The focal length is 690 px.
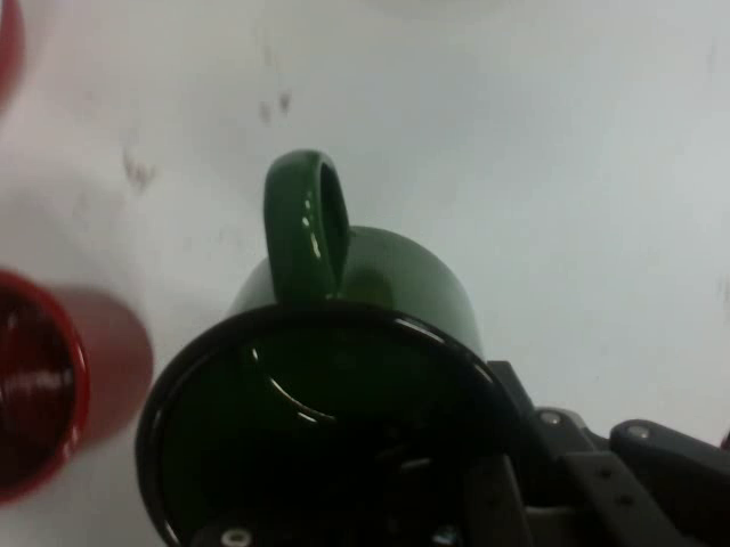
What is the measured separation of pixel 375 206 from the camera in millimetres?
351

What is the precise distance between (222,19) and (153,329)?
6.49 inches

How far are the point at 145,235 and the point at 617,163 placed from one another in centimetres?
24.1

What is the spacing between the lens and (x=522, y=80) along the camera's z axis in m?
0.351

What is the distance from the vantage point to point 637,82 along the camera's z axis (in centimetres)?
34.8

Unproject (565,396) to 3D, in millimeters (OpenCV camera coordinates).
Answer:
(98, 61, 341)

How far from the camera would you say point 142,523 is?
1.141 feet

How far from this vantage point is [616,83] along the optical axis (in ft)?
1.143

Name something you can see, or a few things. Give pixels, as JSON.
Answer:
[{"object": "handle", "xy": [307, 223]}]

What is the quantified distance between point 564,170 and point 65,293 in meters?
0.260

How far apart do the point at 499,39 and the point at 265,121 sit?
0.126 meters

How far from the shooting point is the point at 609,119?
0.347 metres

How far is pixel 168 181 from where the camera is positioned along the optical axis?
1.174 ft

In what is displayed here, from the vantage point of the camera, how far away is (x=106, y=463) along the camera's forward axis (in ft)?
1.147

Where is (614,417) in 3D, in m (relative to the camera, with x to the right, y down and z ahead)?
(0.121, 0.071, 0.339)
